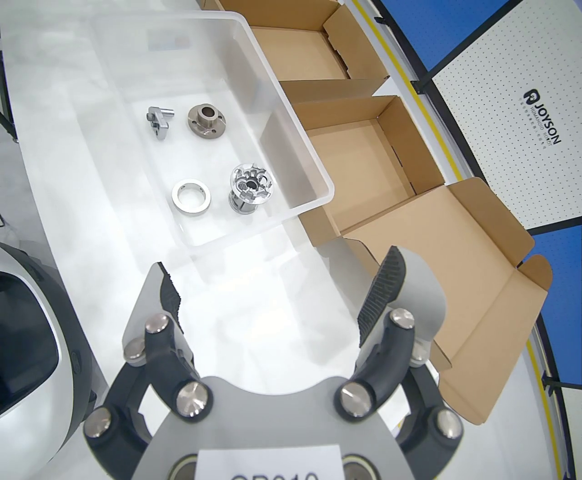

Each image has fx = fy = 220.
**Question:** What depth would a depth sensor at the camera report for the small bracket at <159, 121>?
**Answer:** It's roughly 287 millimeters from the lens.

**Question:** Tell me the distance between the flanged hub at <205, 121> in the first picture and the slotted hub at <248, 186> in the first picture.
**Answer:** Roughly 130 millimeters in a straight line.

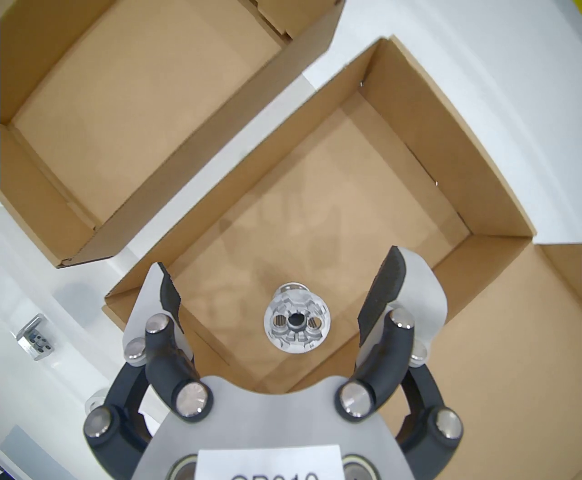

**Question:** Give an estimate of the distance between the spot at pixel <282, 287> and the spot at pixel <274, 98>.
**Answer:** It's about 199 millimeters.

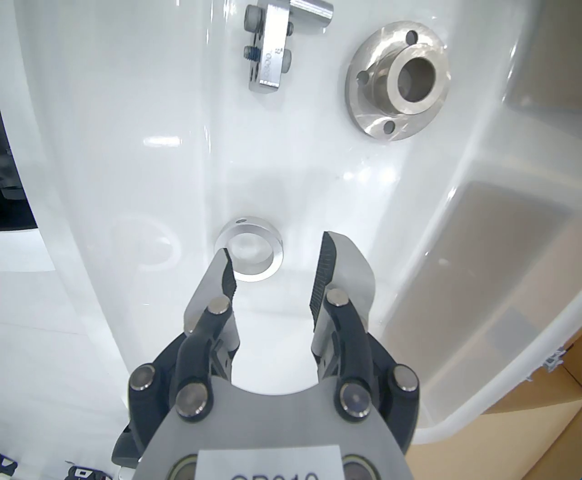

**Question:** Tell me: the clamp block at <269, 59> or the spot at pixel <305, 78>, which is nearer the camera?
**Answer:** The clamp block at <269, 59> sits closer.

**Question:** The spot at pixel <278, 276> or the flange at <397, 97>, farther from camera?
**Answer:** That would be the spot at pixel <278, 276>.

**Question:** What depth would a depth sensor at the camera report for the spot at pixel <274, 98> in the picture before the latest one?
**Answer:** It's roughly 219 millimeters from the lens.

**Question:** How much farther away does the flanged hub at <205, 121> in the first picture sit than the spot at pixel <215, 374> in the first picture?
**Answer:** 49 millimeters.

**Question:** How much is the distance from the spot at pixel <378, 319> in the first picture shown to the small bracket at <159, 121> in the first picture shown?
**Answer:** The distance is about 348 millimeters.

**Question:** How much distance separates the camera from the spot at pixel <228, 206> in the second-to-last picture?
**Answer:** Roughly 223 millimeters from the viewpoint.

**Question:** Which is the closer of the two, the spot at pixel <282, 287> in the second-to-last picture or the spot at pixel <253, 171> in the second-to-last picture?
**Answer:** The spot at pixel <253, 171> in the second-to-last picture is in front.

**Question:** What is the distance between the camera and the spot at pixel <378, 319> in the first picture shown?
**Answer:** Around 85 millimeters.

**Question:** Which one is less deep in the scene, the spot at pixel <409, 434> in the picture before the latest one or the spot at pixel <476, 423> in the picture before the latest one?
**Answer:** The spot at pixel <409, 434> in the picture before the latest one is the nearer one.

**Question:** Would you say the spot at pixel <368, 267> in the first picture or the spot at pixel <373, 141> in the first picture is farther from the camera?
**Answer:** That would be the spot at pixel <373, 141> in the first picture.

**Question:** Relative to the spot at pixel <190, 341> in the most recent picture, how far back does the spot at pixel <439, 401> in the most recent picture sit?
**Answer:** By about 65 millimeters.

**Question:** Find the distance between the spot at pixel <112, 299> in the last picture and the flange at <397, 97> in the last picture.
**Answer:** Looks like 269 millimeters.

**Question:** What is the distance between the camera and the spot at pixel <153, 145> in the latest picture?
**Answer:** Estimated at 135 millimeters.

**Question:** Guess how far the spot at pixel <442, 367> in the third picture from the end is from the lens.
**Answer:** Approximately 248 millimeters.

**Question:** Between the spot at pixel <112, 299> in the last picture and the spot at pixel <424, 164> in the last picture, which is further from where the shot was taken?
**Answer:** The spot at pixel <112, 299> in the last picture is more distant.

